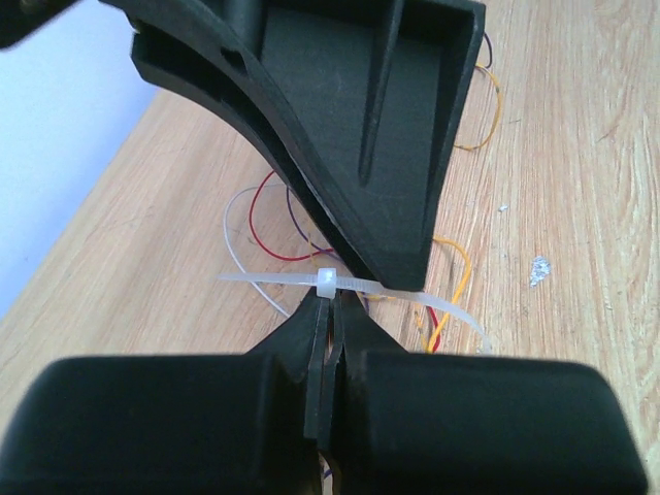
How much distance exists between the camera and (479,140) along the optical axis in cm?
27.6

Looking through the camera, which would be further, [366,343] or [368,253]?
[368,253]

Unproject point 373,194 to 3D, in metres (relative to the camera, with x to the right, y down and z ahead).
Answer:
(0.012, -0.015, 0.110)

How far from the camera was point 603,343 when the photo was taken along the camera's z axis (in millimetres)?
177

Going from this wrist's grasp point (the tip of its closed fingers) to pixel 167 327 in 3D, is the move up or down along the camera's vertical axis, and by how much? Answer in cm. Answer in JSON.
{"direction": "down", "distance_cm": 4.4}

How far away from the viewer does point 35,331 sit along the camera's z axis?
0.398m

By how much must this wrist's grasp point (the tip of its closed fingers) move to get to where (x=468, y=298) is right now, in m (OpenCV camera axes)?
(0.081, 0.009, 0.068)

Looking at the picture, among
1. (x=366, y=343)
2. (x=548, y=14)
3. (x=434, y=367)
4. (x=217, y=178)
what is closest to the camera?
(x=434, y=367)

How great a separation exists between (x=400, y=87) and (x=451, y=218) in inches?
6.06

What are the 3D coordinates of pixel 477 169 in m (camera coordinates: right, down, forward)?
(0.096, -0.052, 0.263)

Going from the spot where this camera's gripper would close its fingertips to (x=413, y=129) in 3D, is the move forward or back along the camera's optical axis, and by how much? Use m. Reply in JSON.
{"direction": "back", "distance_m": 0.038}

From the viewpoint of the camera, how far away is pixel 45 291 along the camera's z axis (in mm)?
433

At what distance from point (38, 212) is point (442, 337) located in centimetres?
54.5

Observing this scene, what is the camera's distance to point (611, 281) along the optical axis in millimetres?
190

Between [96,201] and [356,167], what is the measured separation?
0.497 meters

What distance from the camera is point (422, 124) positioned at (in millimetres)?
112

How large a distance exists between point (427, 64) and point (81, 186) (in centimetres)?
59.7

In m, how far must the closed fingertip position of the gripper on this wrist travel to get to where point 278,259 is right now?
0.156

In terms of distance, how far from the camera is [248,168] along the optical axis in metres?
0.391

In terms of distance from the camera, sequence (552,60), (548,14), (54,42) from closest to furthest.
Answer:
(552,60) < (548,14) < (54,42)

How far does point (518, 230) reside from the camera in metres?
0.226

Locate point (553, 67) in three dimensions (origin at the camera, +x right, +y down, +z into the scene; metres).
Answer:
(0.157, -0.128, 0.282)

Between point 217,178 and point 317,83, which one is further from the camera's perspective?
point 217,178

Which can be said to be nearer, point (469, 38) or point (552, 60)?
point (469, 38)

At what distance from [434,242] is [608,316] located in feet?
0.317

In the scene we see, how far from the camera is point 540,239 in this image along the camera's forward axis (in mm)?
217

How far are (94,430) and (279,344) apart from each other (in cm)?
5.7
